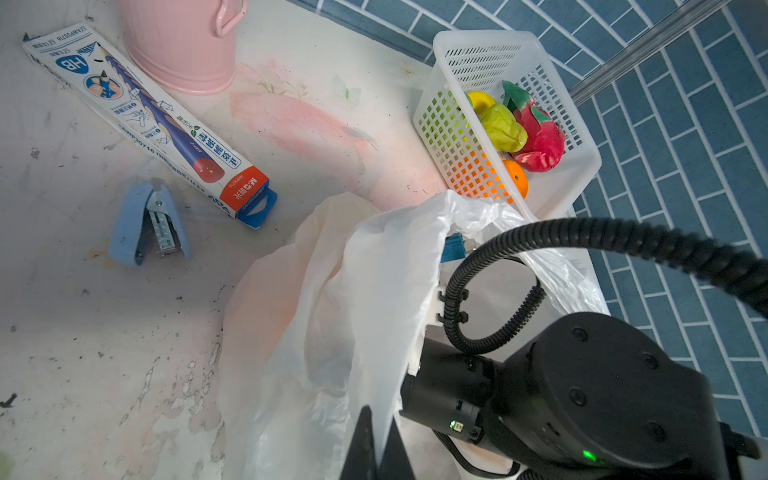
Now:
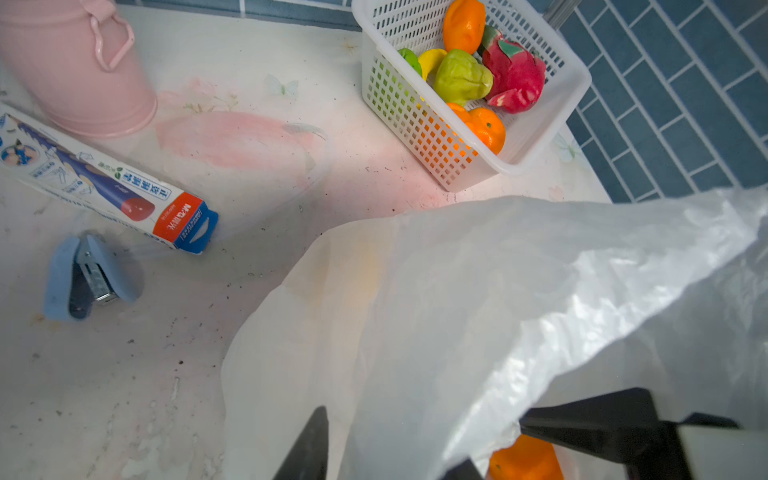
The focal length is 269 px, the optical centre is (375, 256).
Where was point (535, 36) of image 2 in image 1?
[563, 112]
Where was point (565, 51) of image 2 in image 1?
[584, 131]
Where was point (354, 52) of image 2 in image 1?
[411, 77]
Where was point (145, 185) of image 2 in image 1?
[218, 149]
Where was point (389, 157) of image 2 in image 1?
[427, 182]
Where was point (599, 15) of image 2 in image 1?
[611, 109]
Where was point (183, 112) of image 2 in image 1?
[257, 88]
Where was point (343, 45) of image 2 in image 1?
[402, 68]
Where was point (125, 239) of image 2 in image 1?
[188, 196]
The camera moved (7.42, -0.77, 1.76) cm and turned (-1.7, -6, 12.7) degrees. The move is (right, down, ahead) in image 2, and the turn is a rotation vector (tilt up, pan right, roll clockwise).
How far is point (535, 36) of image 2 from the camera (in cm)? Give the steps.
Same point in image 1: (563, 112)
Lens distortion: small, but non-square pixels can throw off triangulation
Depth by eye ≈ 45.2 cm
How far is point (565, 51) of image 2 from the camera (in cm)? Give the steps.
Same point in image 1: (584, 131)
Lens distortion: small, but non-square pixels can throw off triangulation
Depth by eye ≈ 43.9 cm
